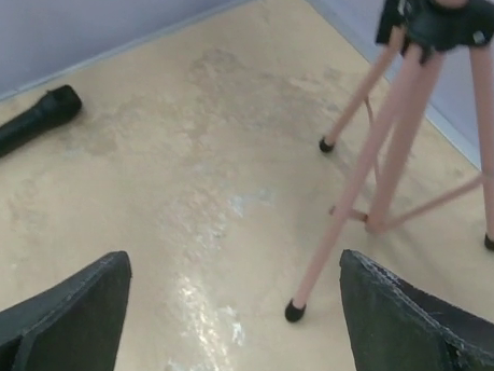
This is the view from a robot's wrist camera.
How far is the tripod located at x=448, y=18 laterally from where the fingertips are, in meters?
0.129 m to the right, roughly.
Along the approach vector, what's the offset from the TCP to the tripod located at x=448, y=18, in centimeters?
18.9 cm.
